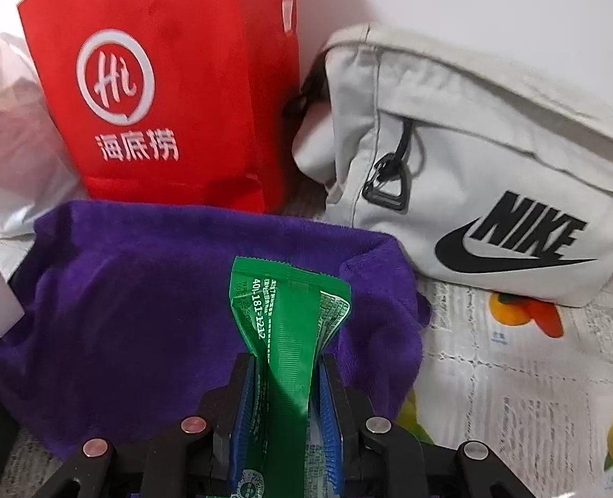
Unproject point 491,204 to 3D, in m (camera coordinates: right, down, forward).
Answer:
(0.123, -0.032, 0.190)

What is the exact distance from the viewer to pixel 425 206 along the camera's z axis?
209 mm

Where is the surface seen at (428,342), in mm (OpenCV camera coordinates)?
(89, 66, 216)

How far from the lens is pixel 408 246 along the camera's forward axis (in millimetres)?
232

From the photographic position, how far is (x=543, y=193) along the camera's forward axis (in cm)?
17.7

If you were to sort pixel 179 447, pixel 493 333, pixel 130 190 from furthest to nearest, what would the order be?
pixel 130 190 > pixel 493 333 > pixel 179 447

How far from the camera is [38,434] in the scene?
0.125 metres

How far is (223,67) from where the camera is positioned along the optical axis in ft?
0.607

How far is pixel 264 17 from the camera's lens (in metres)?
0.185

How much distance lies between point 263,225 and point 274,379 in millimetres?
160

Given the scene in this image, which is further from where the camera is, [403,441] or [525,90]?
[525,90]

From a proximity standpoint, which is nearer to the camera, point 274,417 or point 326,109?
point 274,417

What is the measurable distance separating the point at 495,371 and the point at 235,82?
0.894ft

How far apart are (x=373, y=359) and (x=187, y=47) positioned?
23.0 centimetres

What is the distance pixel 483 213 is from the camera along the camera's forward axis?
0.194 m

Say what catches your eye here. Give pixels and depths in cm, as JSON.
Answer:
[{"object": "pale Nike pouch", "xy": [490, 176], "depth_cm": 18.3}, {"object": "green snack packet", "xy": [285, 360], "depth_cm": 11.2}]

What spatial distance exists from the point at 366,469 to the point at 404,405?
0.138 meters

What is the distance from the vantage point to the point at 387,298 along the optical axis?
0.640ft
